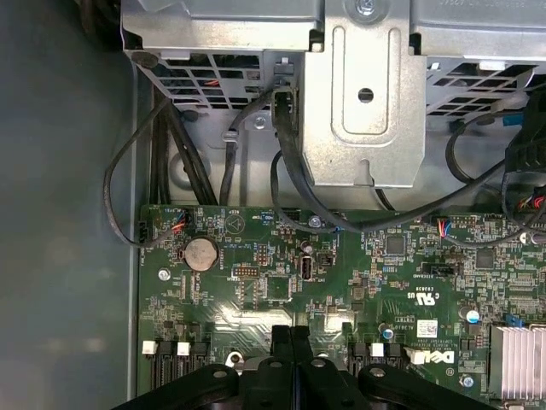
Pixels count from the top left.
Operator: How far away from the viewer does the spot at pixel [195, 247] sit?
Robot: 20.8 cm
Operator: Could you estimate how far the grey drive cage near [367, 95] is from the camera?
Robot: 13.4 cm
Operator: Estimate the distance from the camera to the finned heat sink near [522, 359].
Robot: 20.6 cm
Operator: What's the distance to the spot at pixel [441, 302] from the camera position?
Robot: 21.4 cm
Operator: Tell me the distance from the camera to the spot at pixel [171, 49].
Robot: 13.5 cm
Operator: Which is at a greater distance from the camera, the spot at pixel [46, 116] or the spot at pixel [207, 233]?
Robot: the spot at pixel [207, 233]
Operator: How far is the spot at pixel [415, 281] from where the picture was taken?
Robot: 21.4 cm
